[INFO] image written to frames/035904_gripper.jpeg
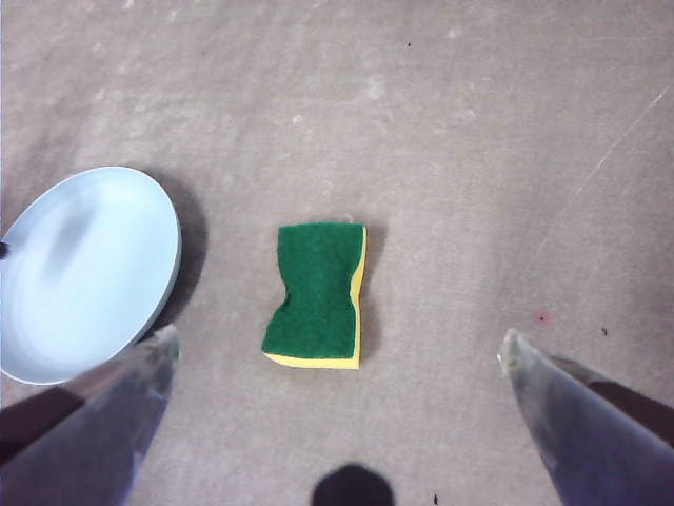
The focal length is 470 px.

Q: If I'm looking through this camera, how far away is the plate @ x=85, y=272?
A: 43.7 centimeters.
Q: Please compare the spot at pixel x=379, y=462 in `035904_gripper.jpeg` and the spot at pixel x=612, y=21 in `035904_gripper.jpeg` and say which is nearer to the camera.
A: The spot at pixel x=379, y=462 in `035904_gripper.jpeg`.
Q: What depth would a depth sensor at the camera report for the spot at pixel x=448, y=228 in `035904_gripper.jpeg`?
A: 36.2 centimeters.
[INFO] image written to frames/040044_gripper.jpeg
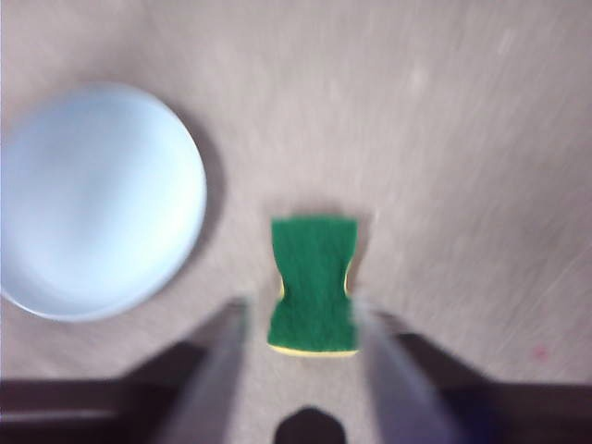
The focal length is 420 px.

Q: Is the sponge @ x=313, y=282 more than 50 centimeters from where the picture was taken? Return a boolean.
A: False
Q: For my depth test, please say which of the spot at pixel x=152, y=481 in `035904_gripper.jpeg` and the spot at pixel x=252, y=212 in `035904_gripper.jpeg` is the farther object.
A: The spot at pixel x=252, y=212 in `035904_gripper.jpeg`.
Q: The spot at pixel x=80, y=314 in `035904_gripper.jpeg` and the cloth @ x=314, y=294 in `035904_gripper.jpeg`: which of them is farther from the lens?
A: The spot at pixel x=80, y=314 in `035904_gripper.jpeg`.
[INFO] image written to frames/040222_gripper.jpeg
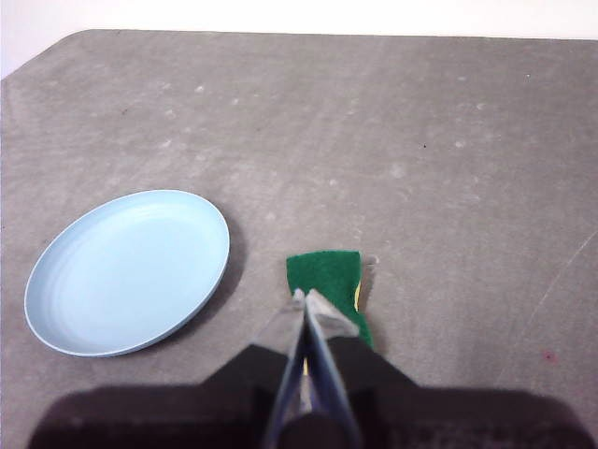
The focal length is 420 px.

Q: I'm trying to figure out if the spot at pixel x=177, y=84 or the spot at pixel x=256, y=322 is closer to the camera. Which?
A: The spot at pixel x=256, y=322.
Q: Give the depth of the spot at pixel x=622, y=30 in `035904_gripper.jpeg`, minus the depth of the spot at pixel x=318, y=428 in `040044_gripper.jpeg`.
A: 7.2 centimeters.
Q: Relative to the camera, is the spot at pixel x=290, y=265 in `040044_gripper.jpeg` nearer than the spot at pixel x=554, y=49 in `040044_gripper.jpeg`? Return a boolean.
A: True
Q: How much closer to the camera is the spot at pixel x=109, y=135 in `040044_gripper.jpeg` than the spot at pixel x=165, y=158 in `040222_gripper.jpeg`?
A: 17.8 centimeters.
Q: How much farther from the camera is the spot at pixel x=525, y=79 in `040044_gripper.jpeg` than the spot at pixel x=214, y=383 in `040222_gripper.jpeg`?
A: 29.8 centimeters.
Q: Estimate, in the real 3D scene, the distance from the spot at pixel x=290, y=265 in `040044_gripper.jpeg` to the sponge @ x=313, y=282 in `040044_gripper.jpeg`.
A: 2.2 centimeters.
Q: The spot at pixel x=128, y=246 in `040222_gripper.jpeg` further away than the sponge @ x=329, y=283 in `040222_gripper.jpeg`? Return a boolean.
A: True
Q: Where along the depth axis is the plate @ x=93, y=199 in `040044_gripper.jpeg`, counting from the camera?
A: 37.7 centimeters.
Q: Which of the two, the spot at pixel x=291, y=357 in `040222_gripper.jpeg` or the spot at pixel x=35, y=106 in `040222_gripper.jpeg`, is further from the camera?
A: The spot at pixel x=35, y=106 in `040222_gripper.jpeg`.
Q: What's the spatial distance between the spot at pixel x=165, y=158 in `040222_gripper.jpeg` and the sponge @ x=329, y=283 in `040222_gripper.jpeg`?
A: 32.9 centimeters.
